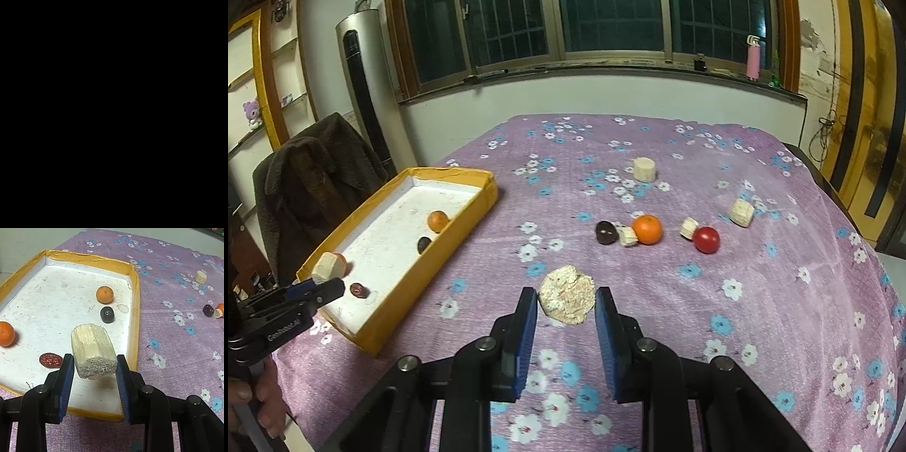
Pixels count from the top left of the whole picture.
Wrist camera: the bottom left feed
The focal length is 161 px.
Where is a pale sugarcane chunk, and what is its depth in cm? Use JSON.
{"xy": [92, 350], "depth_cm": 9.6}
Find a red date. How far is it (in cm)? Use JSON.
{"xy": [51, 360], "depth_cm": 18.2}
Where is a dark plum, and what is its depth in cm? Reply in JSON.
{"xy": [107, 314], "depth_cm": 24.6}
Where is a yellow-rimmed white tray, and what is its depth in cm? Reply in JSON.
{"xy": [91, 257], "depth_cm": 34.8}
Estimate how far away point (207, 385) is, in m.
0.18
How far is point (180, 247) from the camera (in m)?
0.62
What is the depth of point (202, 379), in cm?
18.4
